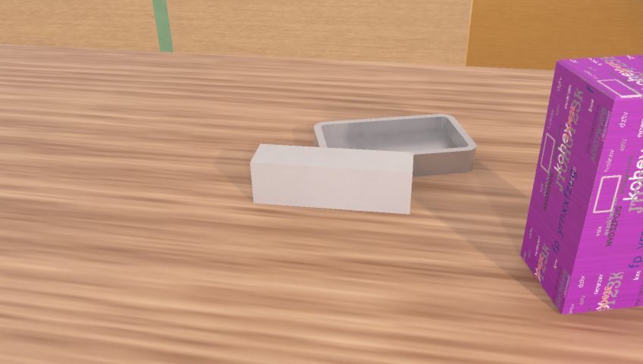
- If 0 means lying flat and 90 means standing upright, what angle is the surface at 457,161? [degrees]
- 90 degrees
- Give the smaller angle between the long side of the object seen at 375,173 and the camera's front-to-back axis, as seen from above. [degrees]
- 81 degrees
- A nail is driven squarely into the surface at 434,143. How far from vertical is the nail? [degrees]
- 0 degrees
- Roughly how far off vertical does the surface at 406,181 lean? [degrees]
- 0 degrees
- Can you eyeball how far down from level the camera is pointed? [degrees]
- 30 degrees
